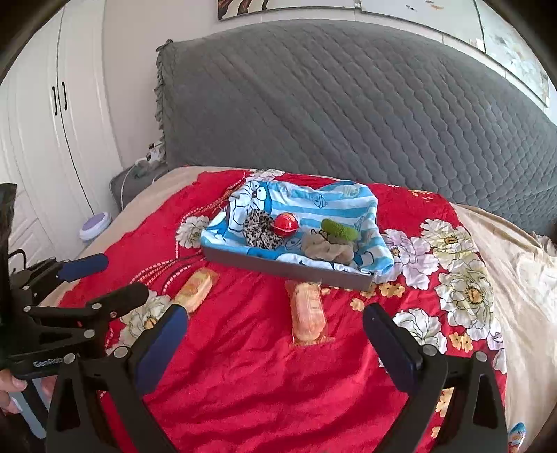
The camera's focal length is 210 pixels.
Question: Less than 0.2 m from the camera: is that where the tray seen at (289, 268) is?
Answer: no

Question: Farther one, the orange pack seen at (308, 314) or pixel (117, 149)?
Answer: pixel (117, 149)

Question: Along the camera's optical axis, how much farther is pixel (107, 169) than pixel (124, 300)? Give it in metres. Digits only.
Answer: 1.004

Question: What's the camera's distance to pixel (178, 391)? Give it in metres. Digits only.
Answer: 0.201

